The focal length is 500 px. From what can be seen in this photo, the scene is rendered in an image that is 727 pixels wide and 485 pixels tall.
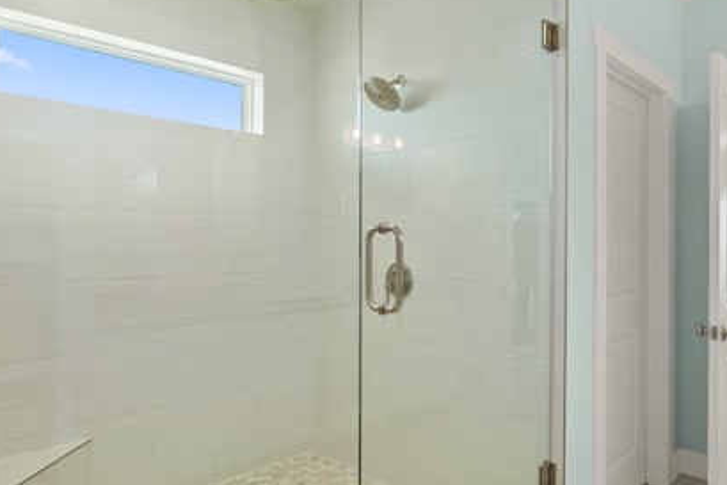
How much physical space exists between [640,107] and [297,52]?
174cm

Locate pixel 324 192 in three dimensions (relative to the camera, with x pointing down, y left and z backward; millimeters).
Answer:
(-217, 161, -2252)

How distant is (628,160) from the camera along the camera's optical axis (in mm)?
2417

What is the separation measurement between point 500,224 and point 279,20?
1.28 meters

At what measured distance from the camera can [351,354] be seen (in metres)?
2.09

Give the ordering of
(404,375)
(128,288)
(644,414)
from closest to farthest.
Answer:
(404,375) → (128,288) → (644,414)

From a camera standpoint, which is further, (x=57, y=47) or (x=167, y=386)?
(x=167, y=386)

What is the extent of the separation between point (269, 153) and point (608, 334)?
175 cm

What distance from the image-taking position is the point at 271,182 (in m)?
2.28

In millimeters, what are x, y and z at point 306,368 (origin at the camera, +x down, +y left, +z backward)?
(594, 256, -2386)

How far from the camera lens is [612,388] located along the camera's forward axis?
2297 mm

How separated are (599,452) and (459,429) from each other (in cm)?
68

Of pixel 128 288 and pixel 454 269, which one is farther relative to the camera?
pixel 128 288

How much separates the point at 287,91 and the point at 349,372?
1256mm

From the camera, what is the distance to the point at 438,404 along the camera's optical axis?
1.71 m

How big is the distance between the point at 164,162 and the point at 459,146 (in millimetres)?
1171

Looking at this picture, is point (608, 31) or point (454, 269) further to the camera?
point (608, 31)

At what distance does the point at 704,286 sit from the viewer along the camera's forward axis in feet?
8.34

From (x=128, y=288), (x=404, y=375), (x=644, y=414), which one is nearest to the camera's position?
(x=404, y=375)

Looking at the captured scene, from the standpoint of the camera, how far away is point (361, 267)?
1.66m

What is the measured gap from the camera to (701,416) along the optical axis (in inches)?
100

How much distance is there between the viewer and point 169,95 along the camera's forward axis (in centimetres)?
205

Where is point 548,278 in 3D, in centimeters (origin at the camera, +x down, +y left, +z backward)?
(14, -71, -186)
